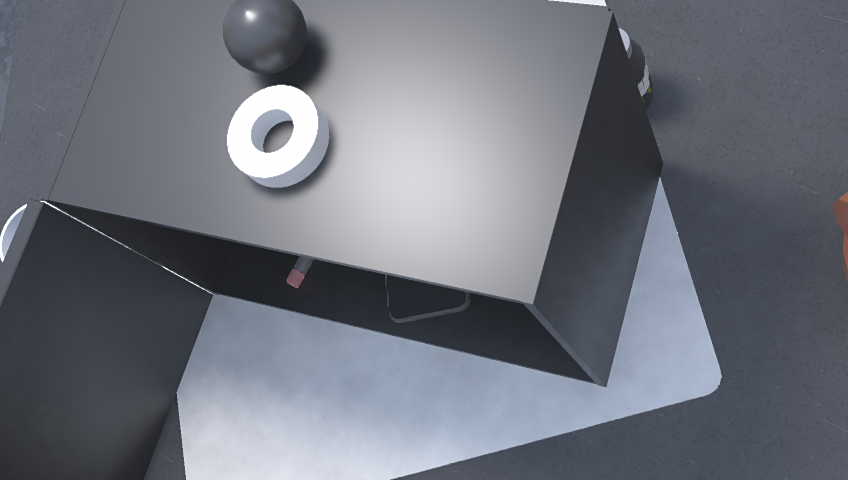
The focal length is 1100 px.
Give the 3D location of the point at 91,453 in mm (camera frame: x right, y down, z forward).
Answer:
(-276, 177, 910)

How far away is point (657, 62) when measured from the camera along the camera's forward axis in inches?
37.71

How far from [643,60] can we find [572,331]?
0.862 ft

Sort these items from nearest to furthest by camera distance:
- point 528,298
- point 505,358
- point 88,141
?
point 528,298 → point 88,141 → point 505,358

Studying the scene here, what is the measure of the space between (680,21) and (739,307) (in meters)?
0.264

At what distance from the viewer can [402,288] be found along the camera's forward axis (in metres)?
0.948

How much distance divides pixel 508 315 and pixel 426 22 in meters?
0.284

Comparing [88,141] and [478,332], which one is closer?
[88,141]

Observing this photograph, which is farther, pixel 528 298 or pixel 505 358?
pixel 505 358

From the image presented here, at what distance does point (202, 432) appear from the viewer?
0.984 m

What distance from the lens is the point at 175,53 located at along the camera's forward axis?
2.631 ft

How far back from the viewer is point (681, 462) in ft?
2.772

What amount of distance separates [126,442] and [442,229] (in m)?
0.418

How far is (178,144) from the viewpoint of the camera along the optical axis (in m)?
0.775

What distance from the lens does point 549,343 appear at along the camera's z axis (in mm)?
899

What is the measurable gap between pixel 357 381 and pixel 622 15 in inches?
15.82

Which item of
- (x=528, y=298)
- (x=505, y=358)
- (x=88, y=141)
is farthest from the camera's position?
(x=505, y=358)

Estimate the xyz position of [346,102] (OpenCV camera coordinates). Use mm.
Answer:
(-52, -93, 740)

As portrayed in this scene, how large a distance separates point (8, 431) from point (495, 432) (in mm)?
377

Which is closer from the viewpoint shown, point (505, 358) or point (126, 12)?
point (126, 12)

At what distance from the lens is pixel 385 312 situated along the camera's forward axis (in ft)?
3.135

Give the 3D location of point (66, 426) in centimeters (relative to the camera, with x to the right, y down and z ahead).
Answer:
(-28.5, 14.9, 87.4)

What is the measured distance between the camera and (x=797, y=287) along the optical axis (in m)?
0.858
